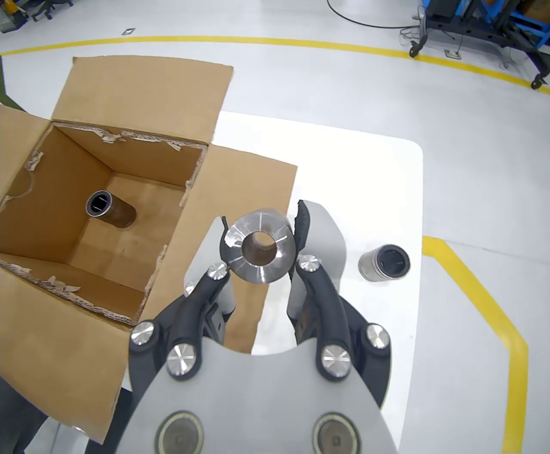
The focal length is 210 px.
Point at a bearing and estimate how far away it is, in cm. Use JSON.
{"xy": [107, 209], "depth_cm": 34.3}
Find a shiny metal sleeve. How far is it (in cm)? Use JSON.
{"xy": [262, 251], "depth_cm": 10.8}
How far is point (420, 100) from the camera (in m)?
1.278
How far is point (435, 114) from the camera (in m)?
1.233
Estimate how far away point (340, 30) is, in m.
1.572
